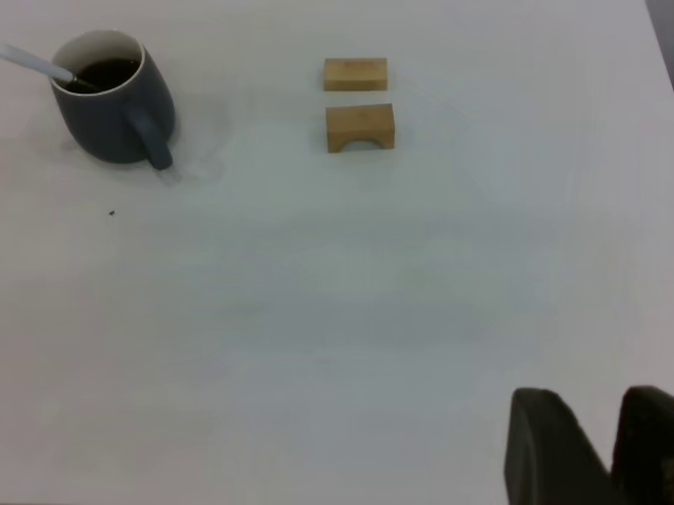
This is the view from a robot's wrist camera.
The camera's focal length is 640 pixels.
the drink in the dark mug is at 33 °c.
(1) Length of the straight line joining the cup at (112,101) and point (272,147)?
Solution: Just about 145 mm.
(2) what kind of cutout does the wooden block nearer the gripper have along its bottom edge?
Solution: a curved, arch-shaped notch
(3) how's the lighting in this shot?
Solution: it's soft and fairly even, with a slightly cool, muted look.
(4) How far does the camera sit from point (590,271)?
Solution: Depth: 536 mm.
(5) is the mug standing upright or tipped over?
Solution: standing upright
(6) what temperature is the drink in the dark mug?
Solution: 33 °c
